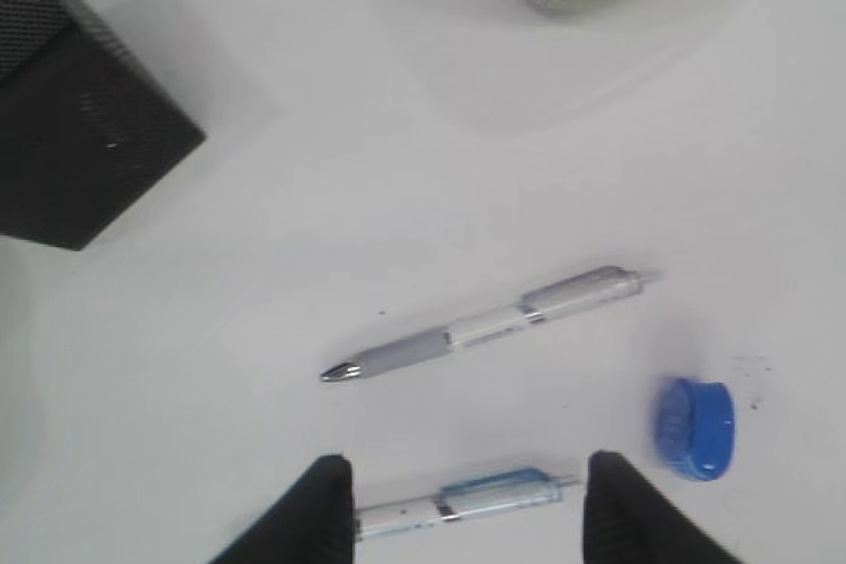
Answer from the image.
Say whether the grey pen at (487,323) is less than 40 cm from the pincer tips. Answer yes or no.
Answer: Yes
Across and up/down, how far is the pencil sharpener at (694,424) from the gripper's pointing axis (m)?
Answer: Shift 0.087 m right and 0.060 m down.
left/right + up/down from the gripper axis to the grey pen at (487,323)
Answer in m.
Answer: Move the gripper 0.009 m right and 0.033 m down.
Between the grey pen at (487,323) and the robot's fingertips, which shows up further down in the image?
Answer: In the image, the robot's fingertips appear further down.
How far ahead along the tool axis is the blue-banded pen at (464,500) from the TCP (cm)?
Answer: Estimated 14.1 cm.
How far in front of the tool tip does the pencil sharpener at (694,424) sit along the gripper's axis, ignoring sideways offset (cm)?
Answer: 13.4 cm ahead.
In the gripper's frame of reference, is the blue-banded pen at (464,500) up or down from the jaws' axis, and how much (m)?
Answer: Move 0.100 m down.
